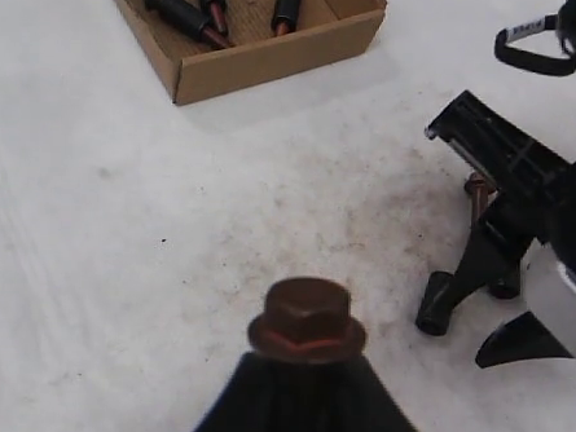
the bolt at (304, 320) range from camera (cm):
10.3
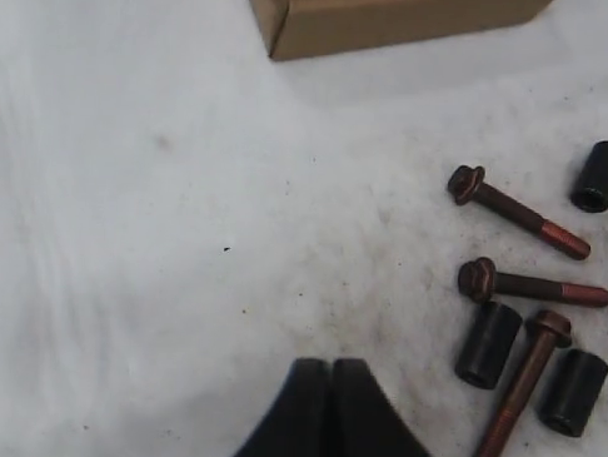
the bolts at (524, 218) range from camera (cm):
28.6
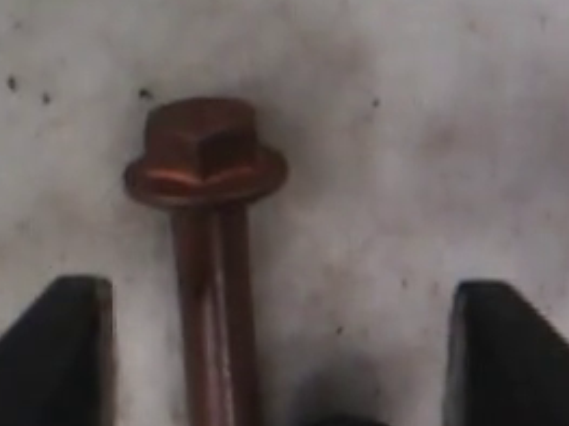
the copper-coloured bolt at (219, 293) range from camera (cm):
14.3
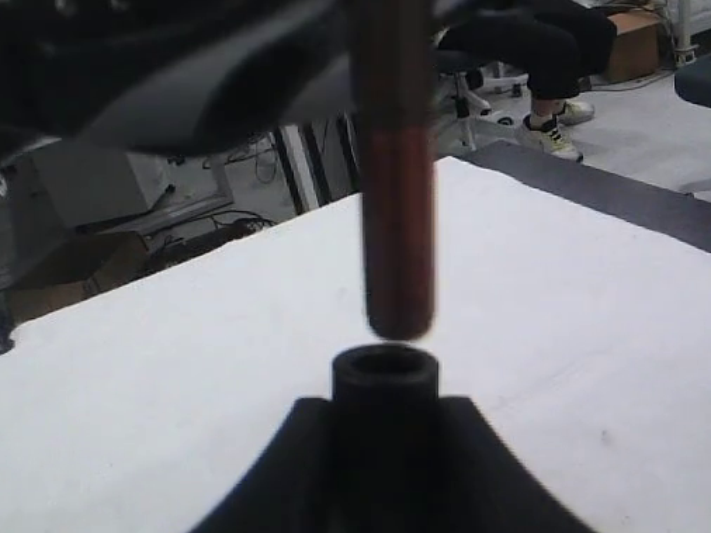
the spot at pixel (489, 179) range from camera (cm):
74.4
